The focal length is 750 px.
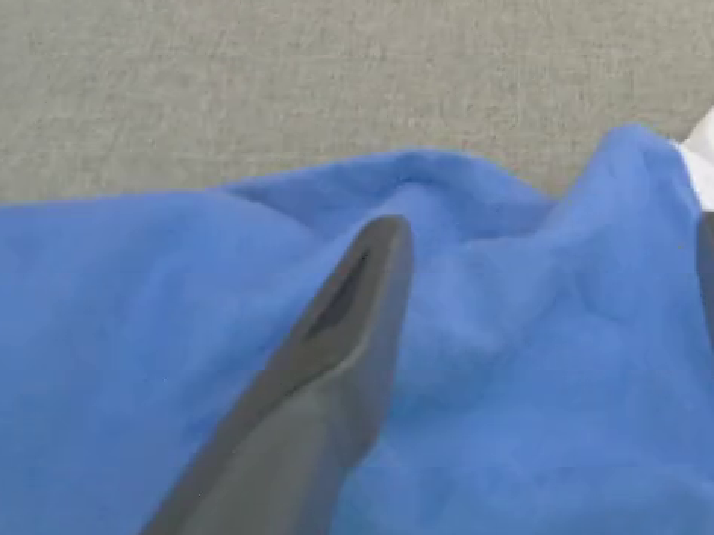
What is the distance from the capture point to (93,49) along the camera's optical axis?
9.64 inches

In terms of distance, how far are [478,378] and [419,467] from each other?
22 millimetres

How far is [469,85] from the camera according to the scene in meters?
0.214

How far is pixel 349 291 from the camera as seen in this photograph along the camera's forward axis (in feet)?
0.312

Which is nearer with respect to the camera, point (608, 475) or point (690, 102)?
point (608, 475)

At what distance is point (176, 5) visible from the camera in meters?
0.251

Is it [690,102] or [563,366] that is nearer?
[563,366]

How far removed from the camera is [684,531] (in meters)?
0.139

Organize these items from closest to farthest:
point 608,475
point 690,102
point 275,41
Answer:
point 608,475
point 690,102
point 275,41

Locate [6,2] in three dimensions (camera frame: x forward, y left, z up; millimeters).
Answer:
(265, 114, 89)

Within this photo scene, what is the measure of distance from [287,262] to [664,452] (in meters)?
0.094

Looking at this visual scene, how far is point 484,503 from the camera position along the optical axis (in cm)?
15.1

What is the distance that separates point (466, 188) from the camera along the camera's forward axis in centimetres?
19.1

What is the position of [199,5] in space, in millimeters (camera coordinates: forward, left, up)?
(249, 51, 86)

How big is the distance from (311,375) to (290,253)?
3.91 inches

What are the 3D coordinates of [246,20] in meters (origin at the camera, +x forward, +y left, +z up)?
(0.242, 0.035, 0.079)

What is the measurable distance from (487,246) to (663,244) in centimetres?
4.4

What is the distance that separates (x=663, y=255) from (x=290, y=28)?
13.8 centimetres

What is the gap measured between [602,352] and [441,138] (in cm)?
7.7

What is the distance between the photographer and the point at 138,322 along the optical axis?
168 millimetres

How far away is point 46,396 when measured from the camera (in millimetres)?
162

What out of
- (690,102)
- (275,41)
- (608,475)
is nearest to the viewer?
(608,475)

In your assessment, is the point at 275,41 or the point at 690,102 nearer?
the point at 690,102
